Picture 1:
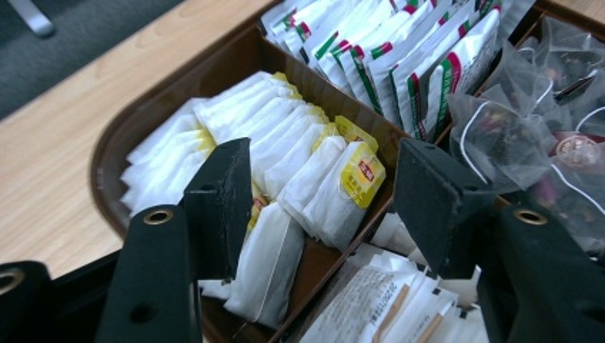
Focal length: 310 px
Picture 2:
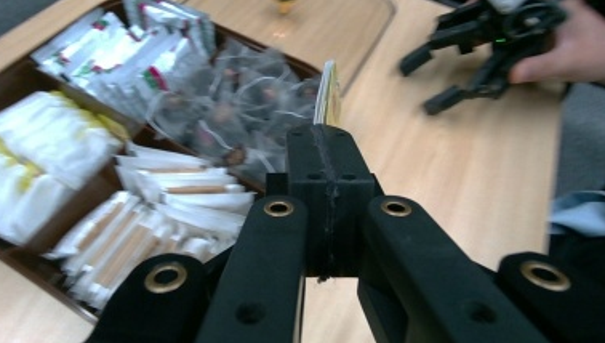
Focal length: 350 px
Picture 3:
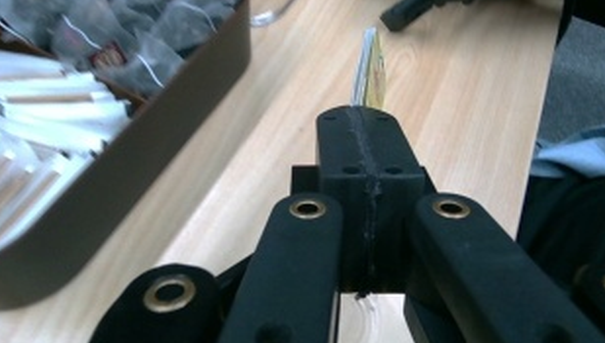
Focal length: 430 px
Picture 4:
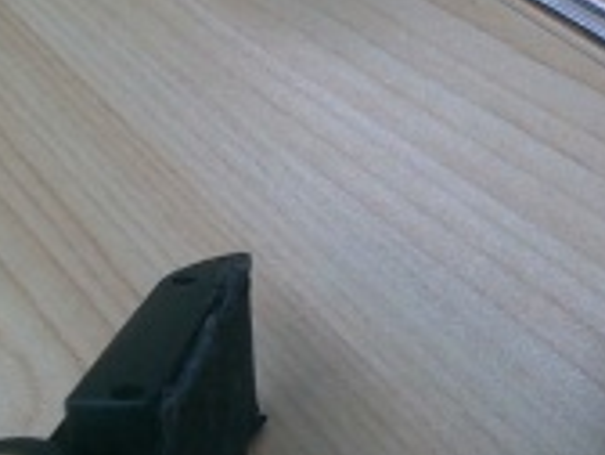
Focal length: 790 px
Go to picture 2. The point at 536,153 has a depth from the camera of 37 centimeters.
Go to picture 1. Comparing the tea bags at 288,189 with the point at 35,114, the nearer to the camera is the tea bags at 288,189.
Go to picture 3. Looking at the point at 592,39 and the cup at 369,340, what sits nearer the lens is the cup at 369,340.
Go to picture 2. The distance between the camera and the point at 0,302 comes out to 25 centimeters.
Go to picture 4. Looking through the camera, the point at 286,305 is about 12 centimeters away.
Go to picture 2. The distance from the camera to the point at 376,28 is 45 centimeters.
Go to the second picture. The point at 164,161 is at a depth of 26 centimeters.
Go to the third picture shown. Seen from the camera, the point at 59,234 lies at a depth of 21 centimeters.
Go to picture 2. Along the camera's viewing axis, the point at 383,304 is 8 centimeters out.
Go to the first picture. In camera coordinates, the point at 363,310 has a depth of 13 centimeters.
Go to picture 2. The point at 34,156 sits 27 centimeters from the camera.
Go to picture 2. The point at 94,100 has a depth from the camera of 29 centimeters.
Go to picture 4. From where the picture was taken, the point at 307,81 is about 14 centimeters away.
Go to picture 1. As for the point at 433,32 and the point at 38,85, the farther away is the point at 38,85.
